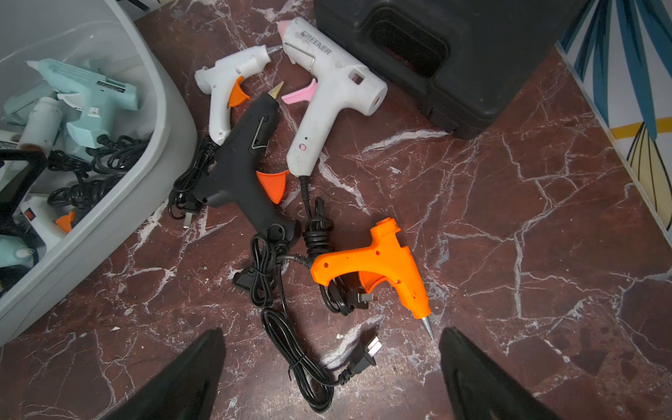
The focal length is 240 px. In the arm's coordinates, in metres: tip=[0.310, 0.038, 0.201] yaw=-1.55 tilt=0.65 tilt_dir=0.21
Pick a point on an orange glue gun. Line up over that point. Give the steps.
Orange glue gun: pixel (382, 261)
Where the gripper would land: (351, 285)
Gap right in the image ≈ 0.032 m
Gap up in the image ≈ 0.023 m
Image right, in the arm's axes = (cos(yaw), sin(yaw)) = (cos(-1.55), sin(-1.55)) = (0.021, -1.000)
Image up, in the arm's axes = (-sin(yaw), cos(yaw)) = (1.000, 0.021)
Move = gap right × image right + gap up × image up = 0.032 × (0.021, -1.000) + 0.023 × (1.000, 0.021) = (0.024, -0.032) m
New position = tip + move = (0.310, 0.038) + (0.024, -0.032) = (0.334, 0.006) m
Distance to move = √(0.024² + (-0.032)²) = 0.040 m
Lined up before the move (within 0.02 m)? 0.040 ≥ 0.02, so no
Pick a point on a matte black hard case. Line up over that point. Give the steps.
Matte black hard case: pixel (490, 72)
Where the gripper would land: (351, 285)
Gap right in the image ≈ 0.133 m
Gap up in the image ≈ 0.189 m
Image right, in the arm's axes = (cos(yaw), sin(yaw)) = (cos(-1.55), sin(-1.55)) = (0.021, -1.000)
Image up, in the arm's axes = (-sin(yaw), cos(yaw)) = (1.000, 0.021)
Move = gap right × image right + gap up × image up = 0.133 × (0.021, -1.000) + 0.189 × (1.000, 0.021) = (0.192, -0.129) m
New position = tip + move = (0.310, 0.038) + (0.192, -0.129) = (0.502, -0.091) m
Distance to move = √(0.192² + (-0.129)²) = 0.231 m
Lined up before the move (within 0.02 m)? 0.231 ≥ 0.02, so no
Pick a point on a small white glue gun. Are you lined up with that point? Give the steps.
Small white glue gun: pixel (224, 79)
Where the gripper would land: (351, 285)
Gap right in the image ≈ -0.164 m
Gap up in the image ≈ 0.237 m
Image right, in the arm's axes = (cos(yaw), sin(yaw)) = (cos(-1.55), sin(-1.55)) = (0.021, -1.000)
Image up, in the arm's axes = (-sin(yaw), cos(yaw)) = (1.000, 0.021)
Move = gap right × image right + gap up × image up = -0.164 × (0.021, -1.000) + 0.237 × (1.000, 0.021) = (0.234, 0.169) m
New position = tip + move = (0.310, 0.038) + (0.234, 0.169) = (0.544, 0.207) m
Distance to move = √(0.234² + 0.169²) = 0.289 m
Lined up (within 0.02 m)? 0.289 ≥ 0.02, so no
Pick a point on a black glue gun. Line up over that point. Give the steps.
Black glue gun: pixel (239, 156)
Where the gripper would land: (351, 285)
Gap right in the image ≈ -0.132 m
Gap up in the image ≈ 0.136 m
Image right, in the arm's axes = (cos(yaw), sin(yaw)) = (cos(-1.55), sin(-1.55)) = (0.021, -1.000)
Image up, in the arm's axes = (-sin(yaw), cos(yaw)) = (1.000, 0.021)
Move = gap right × image right + gap up × image up = -0.132 × (0.021, -1.000) + 0.136 × (1.000, 0.021) = (0.133, 0.135) m
New position = tip + move = (0.310, 0.038) + (0.133, 0.135) = (0.443, 0.173) m
Distance to move = √(0.133² + 0.135²) = 0.190 m
Lined up before the move (within 0.02 m)? 0.190 ≥ 0.02, so no
